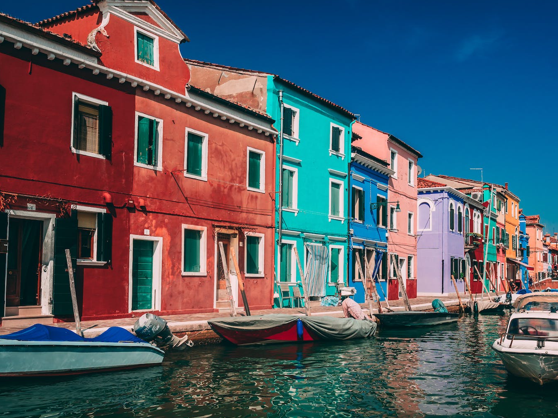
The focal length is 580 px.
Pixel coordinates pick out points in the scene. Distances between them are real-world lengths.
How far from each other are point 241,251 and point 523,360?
39.4 ft

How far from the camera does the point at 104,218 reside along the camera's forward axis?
16.0m

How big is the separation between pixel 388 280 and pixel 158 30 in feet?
57.1

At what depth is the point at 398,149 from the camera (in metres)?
33.1

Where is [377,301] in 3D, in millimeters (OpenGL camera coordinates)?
(4313, -4063, -25001)

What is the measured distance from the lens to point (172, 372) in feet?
39.2

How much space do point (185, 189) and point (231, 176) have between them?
246cm

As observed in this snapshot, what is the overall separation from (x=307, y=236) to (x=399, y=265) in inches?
424

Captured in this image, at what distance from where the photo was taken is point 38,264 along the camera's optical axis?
15.1 meters

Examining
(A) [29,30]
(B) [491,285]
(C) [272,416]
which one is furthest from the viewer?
(B) [491,285]

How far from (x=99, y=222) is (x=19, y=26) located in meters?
5.22

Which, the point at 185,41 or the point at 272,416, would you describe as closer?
the point at 272,416

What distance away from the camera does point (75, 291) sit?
1384 centimetres

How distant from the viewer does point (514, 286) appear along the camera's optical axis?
172ft

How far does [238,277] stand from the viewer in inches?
706

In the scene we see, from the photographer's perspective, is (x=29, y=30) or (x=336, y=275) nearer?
(x=29, y=30)

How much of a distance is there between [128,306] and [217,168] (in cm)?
578

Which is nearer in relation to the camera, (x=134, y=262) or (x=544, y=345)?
(x=544, y=345)

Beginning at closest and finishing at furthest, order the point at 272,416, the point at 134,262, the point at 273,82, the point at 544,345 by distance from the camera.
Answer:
the point at 272,416
the point at 544,345
the point at 134,262
the point at 273,82

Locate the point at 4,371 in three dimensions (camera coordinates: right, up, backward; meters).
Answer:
(-4.85, -2.87, -10.47)

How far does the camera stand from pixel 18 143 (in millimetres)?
14128

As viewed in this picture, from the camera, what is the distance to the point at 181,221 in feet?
60.4

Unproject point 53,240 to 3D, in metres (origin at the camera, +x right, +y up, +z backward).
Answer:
(-5.59, -0.78, -14.67)
